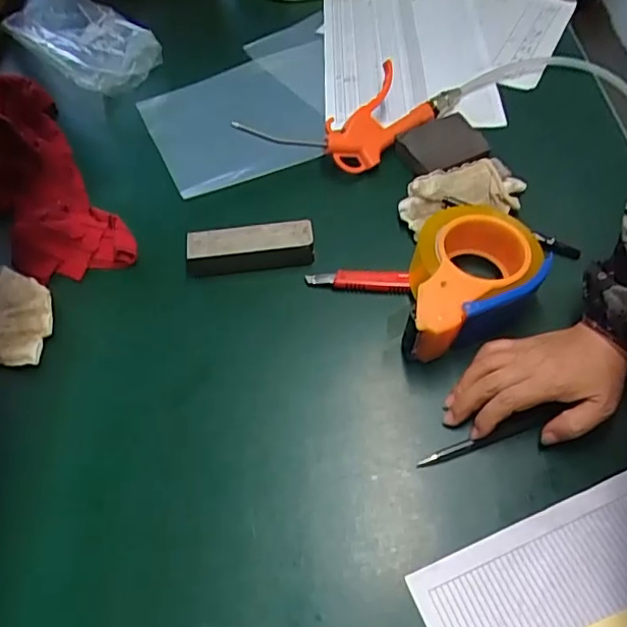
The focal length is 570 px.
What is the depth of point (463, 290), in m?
0.469
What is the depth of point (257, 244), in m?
0.536
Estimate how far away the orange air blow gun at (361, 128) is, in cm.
63.2
